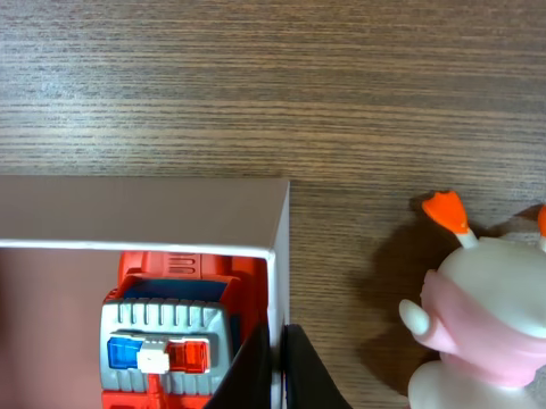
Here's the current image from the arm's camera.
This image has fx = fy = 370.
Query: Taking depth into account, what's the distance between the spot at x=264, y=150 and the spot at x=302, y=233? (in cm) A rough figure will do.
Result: 4
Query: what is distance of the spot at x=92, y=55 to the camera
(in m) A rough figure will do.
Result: 0.16
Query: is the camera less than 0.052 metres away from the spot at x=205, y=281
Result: No
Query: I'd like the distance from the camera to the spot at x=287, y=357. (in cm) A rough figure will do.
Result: 7
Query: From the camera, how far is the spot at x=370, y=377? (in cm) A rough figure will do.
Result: 18
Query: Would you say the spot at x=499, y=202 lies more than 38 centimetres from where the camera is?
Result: No
